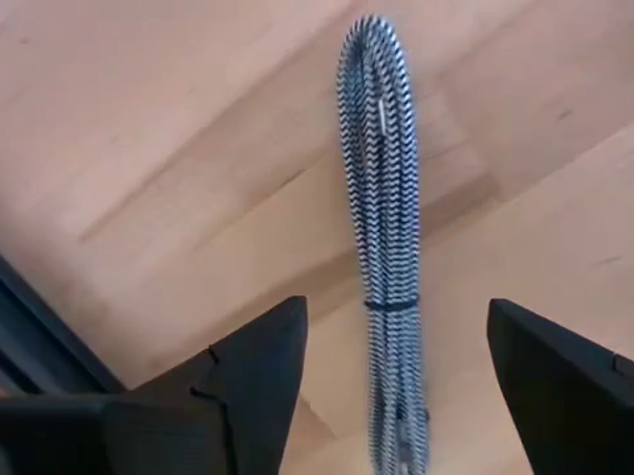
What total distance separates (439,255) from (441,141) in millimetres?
39

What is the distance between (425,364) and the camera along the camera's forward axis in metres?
0.159

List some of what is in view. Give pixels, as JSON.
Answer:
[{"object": "grey braided cable", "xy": [383, 264]}]

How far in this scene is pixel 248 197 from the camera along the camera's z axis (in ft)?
0.496

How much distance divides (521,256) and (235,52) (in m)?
0.117

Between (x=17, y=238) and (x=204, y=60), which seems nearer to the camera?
(x=204, y=60)

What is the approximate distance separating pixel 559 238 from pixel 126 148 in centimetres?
15.2

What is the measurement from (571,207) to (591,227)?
1.0 cm

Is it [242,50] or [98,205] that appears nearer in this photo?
[242,50]

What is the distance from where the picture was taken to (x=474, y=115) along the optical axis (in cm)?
13.4

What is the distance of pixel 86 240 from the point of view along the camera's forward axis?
0.539ft

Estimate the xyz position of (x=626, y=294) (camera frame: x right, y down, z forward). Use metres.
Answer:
(0.110, 0.020, 0.141)

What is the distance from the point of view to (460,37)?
128mm

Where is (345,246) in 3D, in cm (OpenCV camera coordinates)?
(1.0, 0.3, 15.1)

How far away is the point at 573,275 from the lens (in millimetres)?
142

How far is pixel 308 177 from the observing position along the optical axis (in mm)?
146

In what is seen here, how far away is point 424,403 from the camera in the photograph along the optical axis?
0.163 m

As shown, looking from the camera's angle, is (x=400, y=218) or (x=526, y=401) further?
(x=400, y=218)
